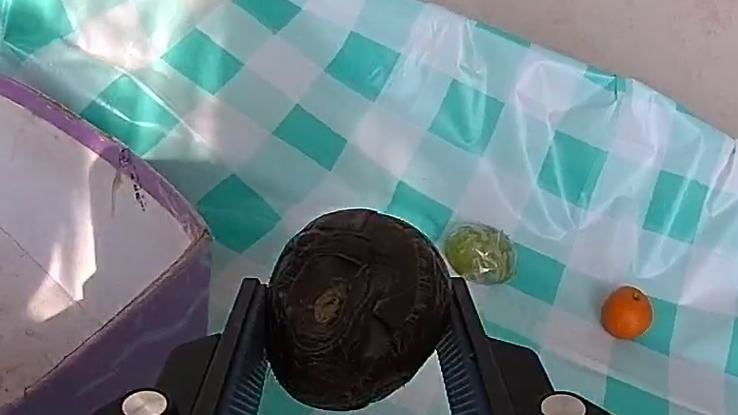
The real width of the small dark fruit @ x=360, y=292 is roughly 3.5 cm.
Of the small dark fruit @ x=360, y=292 and the orange @ x=625, y=313, the one with the larger depth is the orange.
